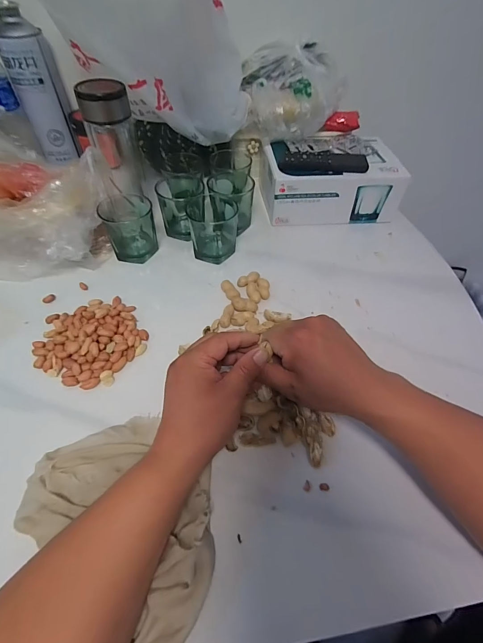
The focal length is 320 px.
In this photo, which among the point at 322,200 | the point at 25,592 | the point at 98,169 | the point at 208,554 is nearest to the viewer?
the point at 25,592

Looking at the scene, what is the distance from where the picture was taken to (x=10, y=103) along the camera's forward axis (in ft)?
1.894

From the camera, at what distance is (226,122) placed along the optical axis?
53.8 centimetres

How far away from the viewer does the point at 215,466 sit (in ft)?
1.042

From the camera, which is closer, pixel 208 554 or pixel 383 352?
pixel 208 554

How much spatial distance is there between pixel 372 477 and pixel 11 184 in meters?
0.646

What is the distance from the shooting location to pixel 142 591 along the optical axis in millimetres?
234

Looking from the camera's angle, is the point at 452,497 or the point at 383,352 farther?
the point at 383,352

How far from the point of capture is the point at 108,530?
22.3cm

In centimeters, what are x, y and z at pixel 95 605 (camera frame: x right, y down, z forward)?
(-9.3, 18.0, 20.2)

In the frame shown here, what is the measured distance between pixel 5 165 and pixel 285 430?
0.569 metres

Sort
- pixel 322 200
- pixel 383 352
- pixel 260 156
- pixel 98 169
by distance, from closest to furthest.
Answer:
pixel 383 352 < pixel 98 169 < pixel 322 200 < pixel 260 156

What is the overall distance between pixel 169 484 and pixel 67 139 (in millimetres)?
710

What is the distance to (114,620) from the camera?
0.207m

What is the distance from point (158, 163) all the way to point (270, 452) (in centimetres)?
54.6

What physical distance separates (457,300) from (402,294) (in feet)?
0.237

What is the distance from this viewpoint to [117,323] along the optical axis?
405mm

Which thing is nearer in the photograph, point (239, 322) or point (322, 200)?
point (239, 322)

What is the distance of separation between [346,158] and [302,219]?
114 millimetres

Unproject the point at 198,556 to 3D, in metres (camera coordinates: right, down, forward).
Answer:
(-0.033, 0.183, 0.248)

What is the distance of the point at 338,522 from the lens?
29.6cm

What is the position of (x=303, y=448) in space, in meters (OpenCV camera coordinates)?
(0.063, 0.130, 0.326)

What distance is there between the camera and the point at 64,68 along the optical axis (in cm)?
62.8
